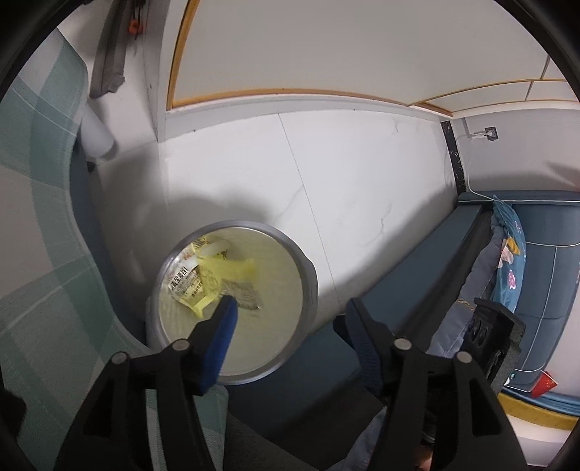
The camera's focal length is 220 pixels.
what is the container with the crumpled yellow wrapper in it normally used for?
holding trash
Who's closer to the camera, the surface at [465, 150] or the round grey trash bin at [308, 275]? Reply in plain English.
The surface at [465, 150] and the round grey trash bin at [308, 275] differ in depth, and the closer of them is the round grey trash bin at [308, 275].
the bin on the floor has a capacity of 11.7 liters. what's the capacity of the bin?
the bin's capacity is 11.7 liters.
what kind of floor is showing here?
shiny white tiles
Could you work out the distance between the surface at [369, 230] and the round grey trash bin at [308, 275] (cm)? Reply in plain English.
The Euclidean distance from the surface at [369, 230] to the round grey trash bin at [308, 275] measures 47.2cm.
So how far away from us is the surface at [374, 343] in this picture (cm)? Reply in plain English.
The z-distance from the camera to the surface at [374, 343] is 8.1cm.
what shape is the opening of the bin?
round
